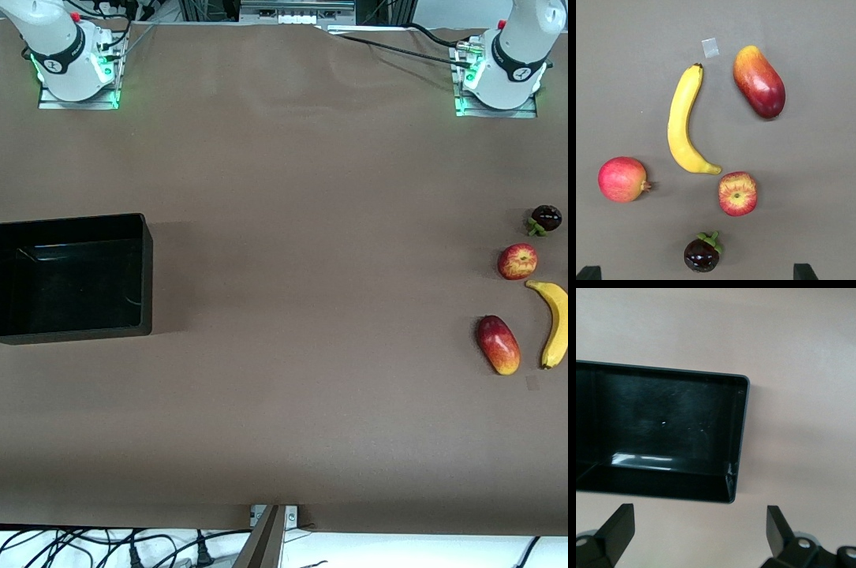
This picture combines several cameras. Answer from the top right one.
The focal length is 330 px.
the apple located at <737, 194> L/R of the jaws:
right
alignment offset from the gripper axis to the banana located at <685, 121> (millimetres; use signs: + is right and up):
[-49, 76]
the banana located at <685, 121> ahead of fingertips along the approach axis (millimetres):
387
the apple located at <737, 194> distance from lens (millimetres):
529
